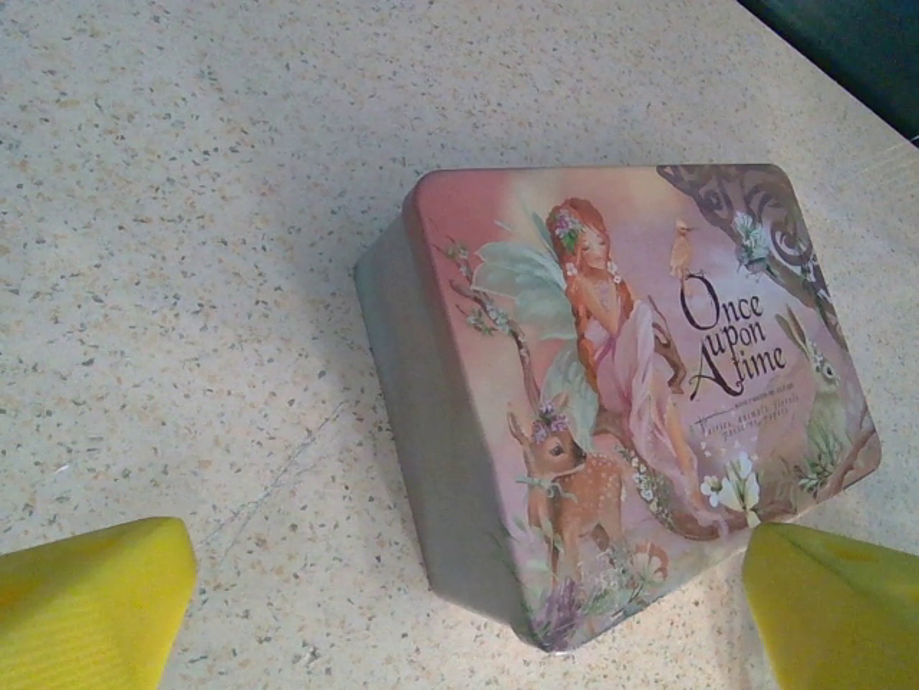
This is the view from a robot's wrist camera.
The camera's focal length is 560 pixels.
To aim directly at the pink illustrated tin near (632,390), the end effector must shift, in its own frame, down.
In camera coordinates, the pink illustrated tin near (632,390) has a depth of 22.9 centimetres.
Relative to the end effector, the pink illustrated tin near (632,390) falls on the right.
